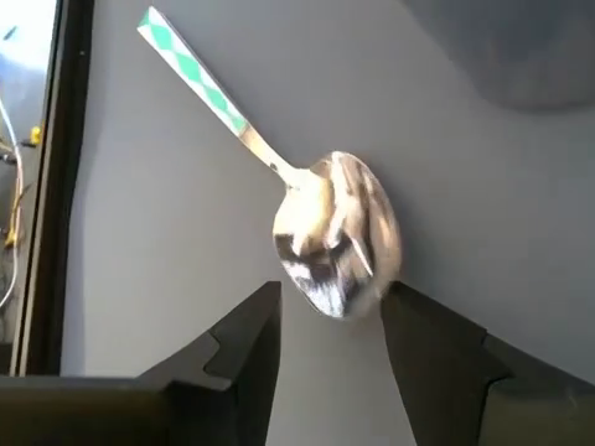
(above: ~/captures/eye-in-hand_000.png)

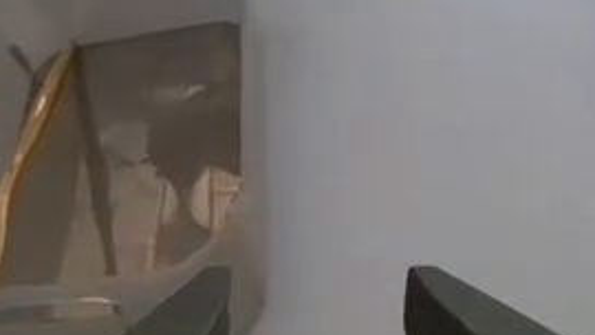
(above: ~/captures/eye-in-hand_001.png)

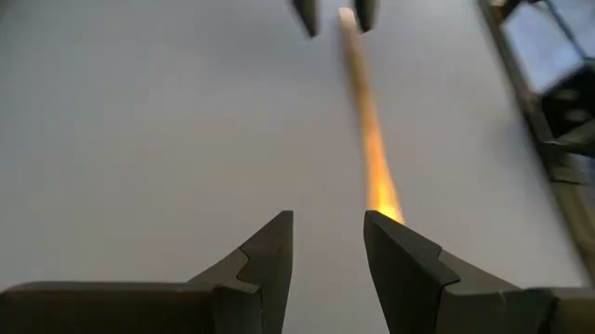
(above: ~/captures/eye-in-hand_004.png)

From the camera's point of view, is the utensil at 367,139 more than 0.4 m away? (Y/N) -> N
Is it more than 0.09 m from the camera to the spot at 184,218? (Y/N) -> Y
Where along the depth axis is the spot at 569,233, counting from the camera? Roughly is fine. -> The spot at 569,233 sits 0.19 m from the camera.
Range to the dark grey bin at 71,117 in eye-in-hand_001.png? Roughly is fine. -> Measured from the camera, the dark grey bin at 71,117 in eye-in-hand_001.png is 0.34 m away.
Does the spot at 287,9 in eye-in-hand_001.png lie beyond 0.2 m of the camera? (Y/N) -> Y
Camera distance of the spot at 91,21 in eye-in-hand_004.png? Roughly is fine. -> The distance from the camera to the spot at 91,21 in eye-in-hand_004.png is 0.20 m.
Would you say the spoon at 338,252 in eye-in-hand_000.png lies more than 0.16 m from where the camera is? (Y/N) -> N
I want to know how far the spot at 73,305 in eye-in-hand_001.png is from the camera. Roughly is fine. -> The estimated depth of the spot at 73,305 in eye-in-hand_001.png from the camera is 0.20 m.
